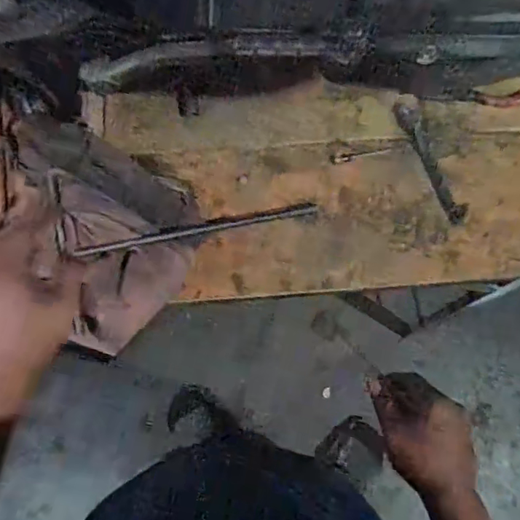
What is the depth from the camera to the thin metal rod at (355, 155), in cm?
64.5
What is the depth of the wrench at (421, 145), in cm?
62.4
